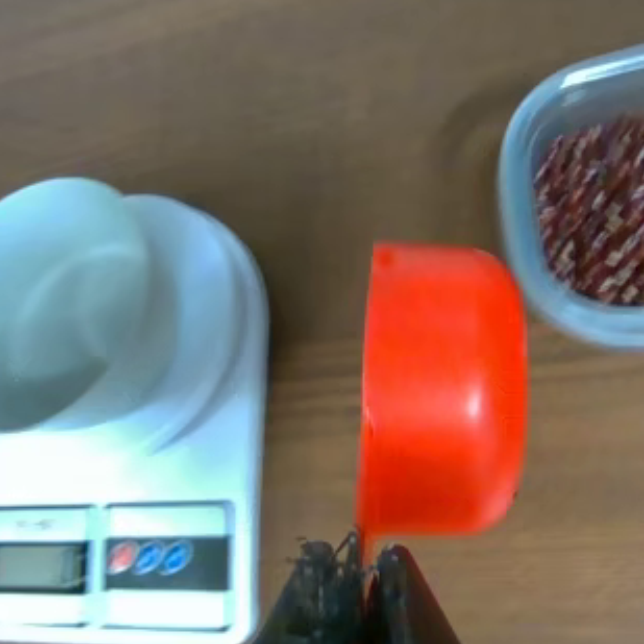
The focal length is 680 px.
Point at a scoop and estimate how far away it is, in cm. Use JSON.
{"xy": [444, 319], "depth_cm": 9.7}
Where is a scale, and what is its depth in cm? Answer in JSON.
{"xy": [111, 522], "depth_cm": 31.8}
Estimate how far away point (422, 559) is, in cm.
29.3
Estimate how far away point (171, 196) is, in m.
0.40
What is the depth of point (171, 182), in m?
0.41
